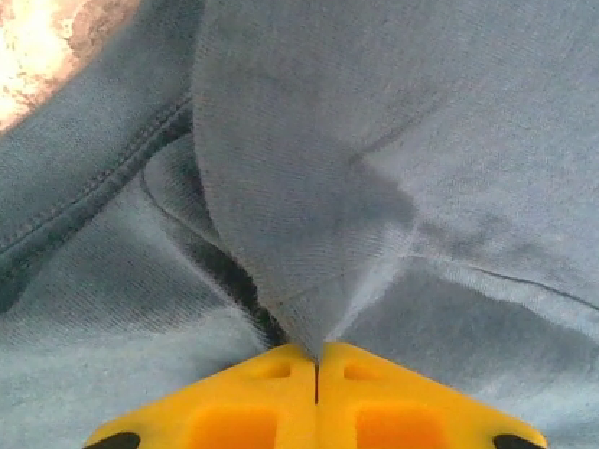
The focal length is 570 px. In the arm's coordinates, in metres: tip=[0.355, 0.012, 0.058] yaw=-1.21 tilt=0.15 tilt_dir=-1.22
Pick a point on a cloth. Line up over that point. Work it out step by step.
Cloth: at (315, 178)
Going straight down, the gripper lands at: (290, 255)
Gap right in the image ≈ 0.005 m
Gap up in the image ≈ 0.022 m
Image right, in the arm's axes = (cos(yaw), sin(yaw)) = (cos(-1.21), sin(-1.21)) = (0.353, -0.936)
Image up, in the arm's axes = (-sin(yaw), cos(yaw)) = (0.936, 0.353)
Move = gap right × image right + gap up × image up = 0.005 × (0.353, -0.936) + 0.022 × (0.936, 0.353) = (0.022, 0.003) m
Goal = tip + move = (0.355, 0.012) + (0.022, 0.003) = (0.377, 0.015) m
Length of the move = √(0.022² + 0.003²) = 0.022 m
Lined up already (within 0.02 m)? 0.022 ≥ 0.02, so no
